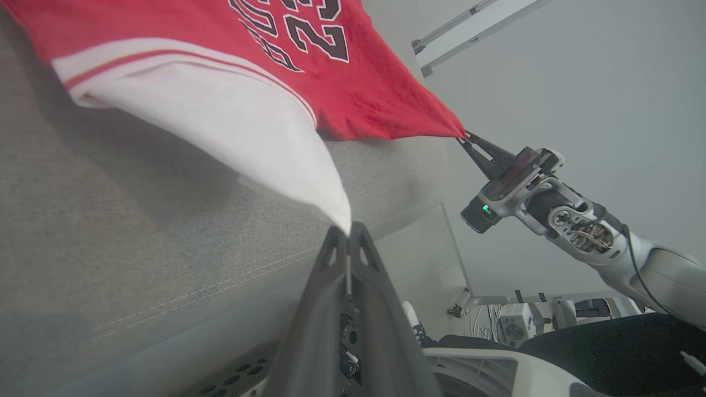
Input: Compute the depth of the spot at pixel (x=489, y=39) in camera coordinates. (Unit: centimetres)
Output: Roughly 110 centimetres.
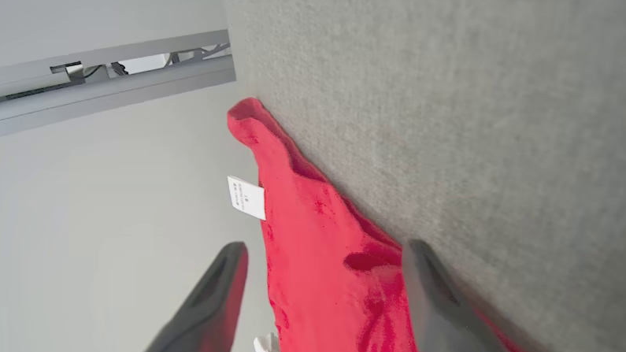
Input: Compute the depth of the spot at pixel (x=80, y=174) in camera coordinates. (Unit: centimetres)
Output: Roughly 54 centimetres.
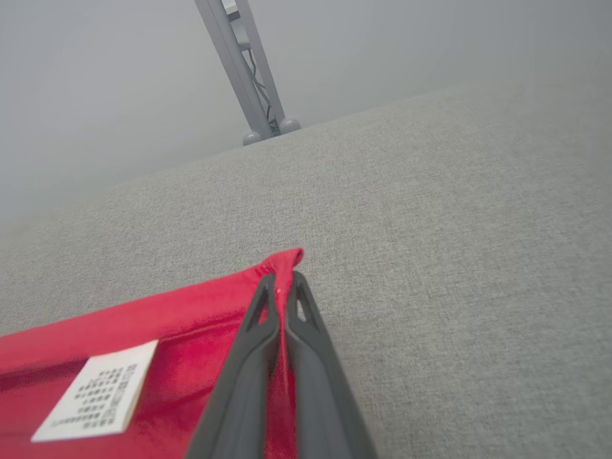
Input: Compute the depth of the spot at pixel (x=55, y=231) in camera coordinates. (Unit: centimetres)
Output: Roughly 31 centimetres.
